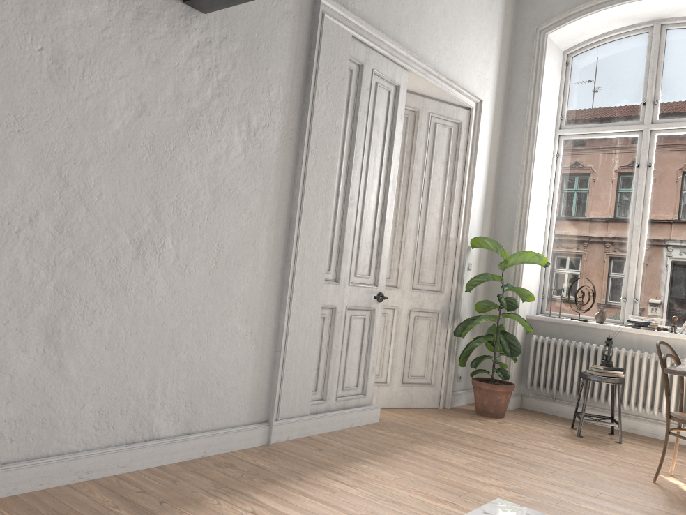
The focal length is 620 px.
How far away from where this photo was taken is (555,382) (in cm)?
590

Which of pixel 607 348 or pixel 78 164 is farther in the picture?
pixel 607 348

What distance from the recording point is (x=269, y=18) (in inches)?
147

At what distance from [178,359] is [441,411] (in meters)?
2.98

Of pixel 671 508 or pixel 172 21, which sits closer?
pixel 172 21

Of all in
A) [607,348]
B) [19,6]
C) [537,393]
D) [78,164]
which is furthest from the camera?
[537,393]

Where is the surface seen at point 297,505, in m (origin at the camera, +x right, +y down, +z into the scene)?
(-0.22, 1.19, 2.96)

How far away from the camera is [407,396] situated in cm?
557

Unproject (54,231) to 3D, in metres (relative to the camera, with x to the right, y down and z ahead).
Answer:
(-1.31, -0.12, 2.80)

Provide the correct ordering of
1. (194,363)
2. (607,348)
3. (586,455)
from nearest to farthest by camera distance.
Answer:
(194,363), (586,455), (607,348)

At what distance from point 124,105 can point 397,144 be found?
243 cm

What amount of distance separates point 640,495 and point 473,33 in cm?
408

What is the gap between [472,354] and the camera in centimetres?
618

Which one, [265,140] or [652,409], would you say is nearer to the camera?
[265,140]

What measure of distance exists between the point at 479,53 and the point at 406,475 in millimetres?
4027

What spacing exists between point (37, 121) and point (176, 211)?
2.71ft

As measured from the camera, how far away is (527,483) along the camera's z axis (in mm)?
3715

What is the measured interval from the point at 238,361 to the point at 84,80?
1782 mm

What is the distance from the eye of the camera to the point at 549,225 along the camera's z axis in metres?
6.47

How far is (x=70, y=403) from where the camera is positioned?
2913 millimetres

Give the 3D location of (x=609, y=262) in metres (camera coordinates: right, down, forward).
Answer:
(2.63, 0.04, 6.10)

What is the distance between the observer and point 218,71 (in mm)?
3469

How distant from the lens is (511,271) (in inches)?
242
